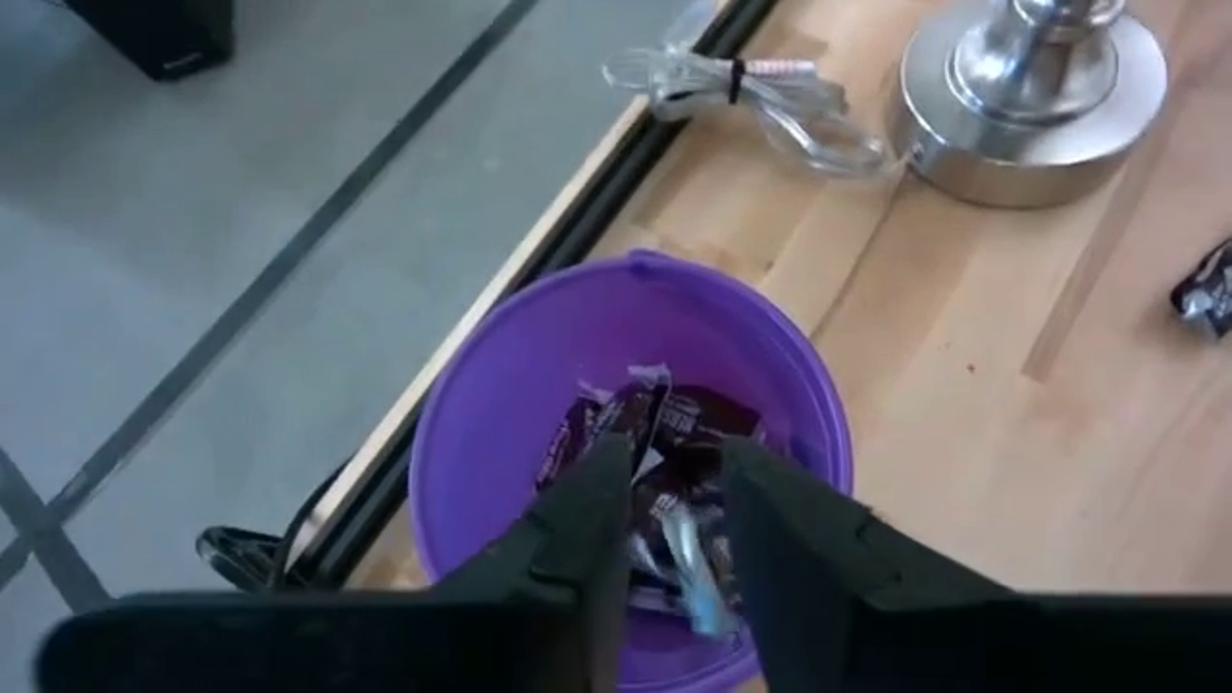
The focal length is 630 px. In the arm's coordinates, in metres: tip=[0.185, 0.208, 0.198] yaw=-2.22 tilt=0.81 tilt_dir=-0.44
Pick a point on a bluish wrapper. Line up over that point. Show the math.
Bluish wrapper: pixel (690, 564)
Going straight down, the gripper lands at: (738, 572)
Error right in the picture ≈ -0.017 m
Error up in the picture ≈ -0.001 m
Picture right, in the arm's axes = (cos(yaw), sin(yaw)) = (cos(-2.22), sin(-2.22)) = (-0.605, -0.797)
Picture up, in the arm's axes = (-sin(yaw), cos(yaw)) = (0.797, -0.605)
Move = error right × picture right + error up × picture up = -0.017 × (-0.605, -0.797) + (-0.001) × (0.797, -0.605) = (0.009, 0.014) m
Goal = tip + move = (0.185, 0.208) + (0.009, 0.014) = (0.194, 0.222) m
Length of the move = √(0.009² + 0.014²) = 0.017 m
Lined up already (within 0.02 m)? 0.017 < 0.02, so yes
